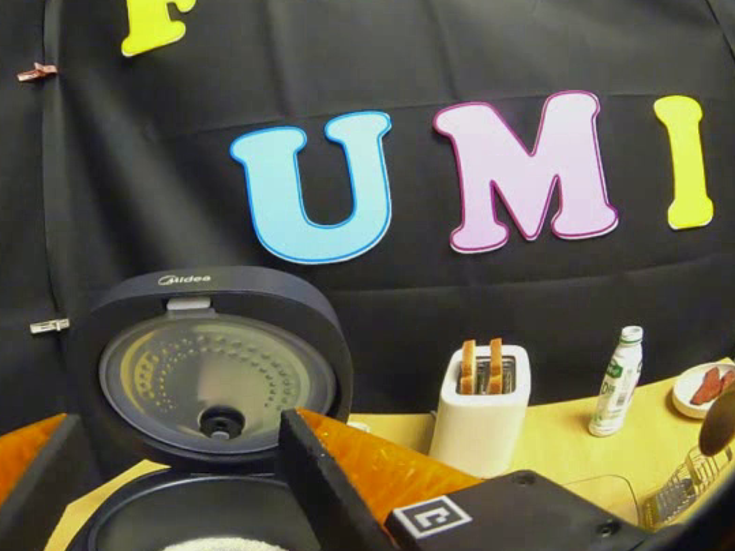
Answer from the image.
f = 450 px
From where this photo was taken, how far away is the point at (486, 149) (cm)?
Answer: 81.4
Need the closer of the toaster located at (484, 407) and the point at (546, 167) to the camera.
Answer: toaster located at (484, 407)
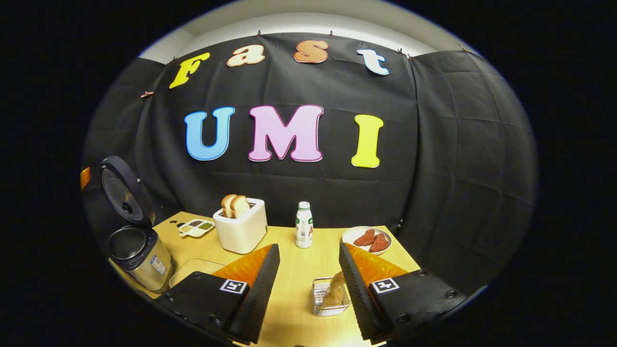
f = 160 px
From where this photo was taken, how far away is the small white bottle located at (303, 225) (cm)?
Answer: 49.9
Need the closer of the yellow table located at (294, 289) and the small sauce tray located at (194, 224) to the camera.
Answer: yellow table
